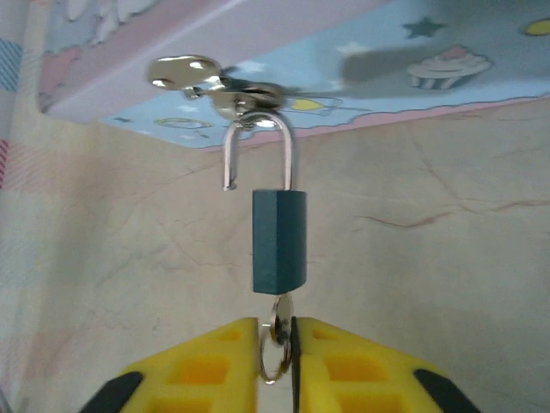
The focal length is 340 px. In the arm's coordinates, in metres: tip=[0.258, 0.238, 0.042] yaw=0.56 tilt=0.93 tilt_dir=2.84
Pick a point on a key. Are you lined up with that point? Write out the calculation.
Key: pixel (280, 317)
Spot straight below the gripper: (337, 322)
Error right in the image ~ 0.006 m, after correcting for the viewing angle (in raw pixels, the point is left of the landing spot)
Error up in the image ~ 0.006 m
Image right, in the arm's axes = (cos(yaw), sin(yaw)) = (cos(0.56), sin(0.56)) = (0.847, 0.531)
Image up, in the arm's axes = (-sin(yaw), cos(yaw)) = (-0.531, 0.847)
Move = error right * image right + error up * image up = 0.006 * (0.847, 0.531) + 0.006 * (-0.531, 0.847) = (0.002, 0.008) m
Goal = tip + move = (0.258, 0.238) + (0.002, 0.008) = (0.260, 0.246) m
Length of the move = sqrt(0.002**2 + 0.008**2) = 0.008 m
Lined up (within 0.02 m)? 0.008 < 0.02, so yes
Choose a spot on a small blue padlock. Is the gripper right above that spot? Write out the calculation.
Small blue padlock: pixel (279, 242)
Spot straight below the gripper: (337, 322)
Error right in the image ~ 0.014 m, after correcting for the viewing angle (in raw pixels, the point is left of the landing spot)
Error up in the image ~ 0.023 m
Image right, in the arm's axes = (cos(yaw), sin(yaw)) = (cos(0.56), sin(0.56)) = (0.847, 0.531)
Image up, in the arm's axes = (-sin(yaw), cos(yaw)) = (-0.531, 0.847)
Move = error right * image right + error up * image up = 0.014 * (0.847, 0.531) + 0.023 * (-0.531, 0.847) = (0.000, 0.027) m
Goal = tip + move = (0.258, 0.238) + (0.000, 0.027) = (0.258, 0.265) m
Length of the move = sqrt(0.000**2 + 0.027**2) = 0.027 m
Lined up (within 0.02 m)? 0.027 >= 0.02, so no
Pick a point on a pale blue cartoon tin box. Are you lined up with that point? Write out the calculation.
Pale blue cartoon tin box: pixel (361, 69)
Spot straight below the gripper: (337, 322)
Error right in the image ~ 0.033 m
Error up in the image ~ 0.063 m
Image right, in the arm's axes = (cos(yaw), sin(yaw)) = (cos(0.56), sin(0.56)) = (0.847, 0.531)
Image up, in the arm's axes = (-sin(yaw), cos(yaw)) = (-0.531, 0.847)
Move = error right * image right + error up * image up = 0.033 * (0.847, 0.531) + 0.063 * (-0.531, 0.847) = (-0.006, 0.071) m
Goal = tip + move = (0.258, 0.238) + (-0.006, 0.071) = (0.252, 0.309) m
Length of the move = sqrt((-0.006)**2 + 0.071**2) = 0.071 m
Lined up (within 0.02 m)? 0.071 >= 0.02, so no
